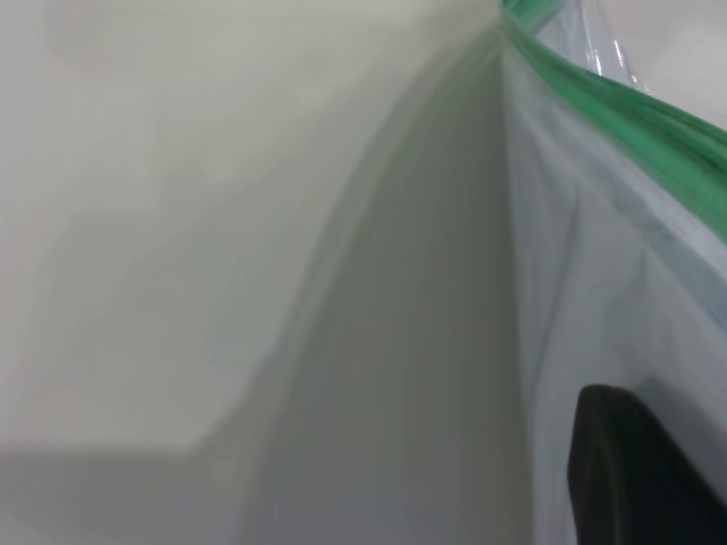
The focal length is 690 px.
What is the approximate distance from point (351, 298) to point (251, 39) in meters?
0.106

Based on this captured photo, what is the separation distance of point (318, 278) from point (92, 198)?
7.8 centimetres

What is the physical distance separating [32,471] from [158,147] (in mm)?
109

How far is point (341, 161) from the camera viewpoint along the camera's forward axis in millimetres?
267

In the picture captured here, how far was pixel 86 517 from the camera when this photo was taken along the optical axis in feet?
0.638

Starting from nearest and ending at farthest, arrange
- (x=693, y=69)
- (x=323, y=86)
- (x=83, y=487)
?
1. (x=83, y=487)
2. (x=323, y=86)
3. (x=693, y=69)

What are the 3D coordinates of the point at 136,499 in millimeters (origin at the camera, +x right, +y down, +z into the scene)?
(-67, 62, 199)

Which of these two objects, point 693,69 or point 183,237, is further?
point 693,69

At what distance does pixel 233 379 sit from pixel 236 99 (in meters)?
0.103

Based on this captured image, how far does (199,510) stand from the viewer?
0.674 ft

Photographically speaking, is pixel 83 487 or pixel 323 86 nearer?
pixel 83 487

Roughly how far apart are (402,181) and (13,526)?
17.5 centimetres

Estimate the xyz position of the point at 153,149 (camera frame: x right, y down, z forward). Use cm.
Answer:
(-7.3, -4.4, 23.5)

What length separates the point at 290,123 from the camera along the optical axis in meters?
0.262

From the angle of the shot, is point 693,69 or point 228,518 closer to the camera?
point 228,518

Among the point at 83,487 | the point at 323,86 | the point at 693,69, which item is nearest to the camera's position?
the point at 83,487

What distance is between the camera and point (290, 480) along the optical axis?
0.223 m

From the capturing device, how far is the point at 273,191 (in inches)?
9.82

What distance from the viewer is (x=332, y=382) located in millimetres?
239

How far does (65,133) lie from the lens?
0.734 ft

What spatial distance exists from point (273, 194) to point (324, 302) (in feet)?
0.141

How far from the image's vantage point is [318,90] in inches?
10.71

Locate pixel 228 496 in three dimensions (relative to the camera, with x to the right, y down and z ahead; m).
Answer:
(-0.043, 0.065, 0.211)
